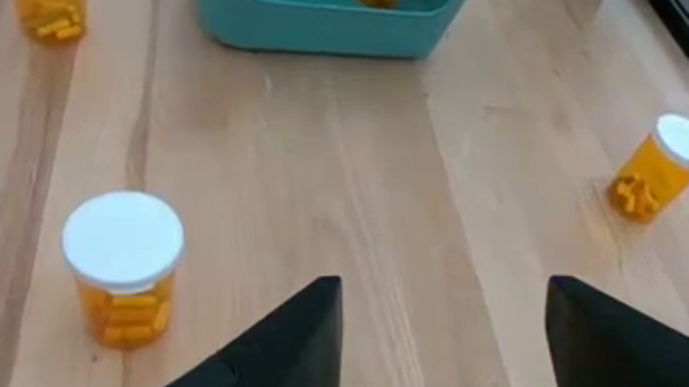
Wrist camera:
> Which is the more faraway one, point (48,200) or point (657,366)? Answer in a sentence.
Of the two, point (48,200) and point (657,366), the farther is point (48,200).
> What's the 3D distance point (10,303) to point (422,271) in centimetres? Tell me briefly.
The straight-line distance between point (10,303) and point (422,271) is 20.6cm.
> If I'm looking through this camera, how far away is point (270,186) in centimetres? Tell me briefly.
The scene depth at point (270,186) is 36.7cm.
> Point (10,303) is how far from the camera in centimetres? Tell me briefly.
The scene depth at point (10,303) is 29.1cm.
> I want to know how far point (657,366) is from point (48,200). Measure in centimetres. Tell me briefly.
Point (48,200) lies at a distance from point (657,366) of about 32.1cm.
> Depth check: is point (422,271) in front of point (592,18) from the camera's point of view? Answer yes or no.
yes
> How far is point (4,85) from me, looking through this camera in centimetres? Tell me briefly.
Point (4,85) has a depth from the camera of 37.0cm.
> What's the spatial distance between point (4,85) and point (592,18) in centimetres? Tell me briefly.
Between point (4,85) and point (592,18), the distance is 50.0cm.
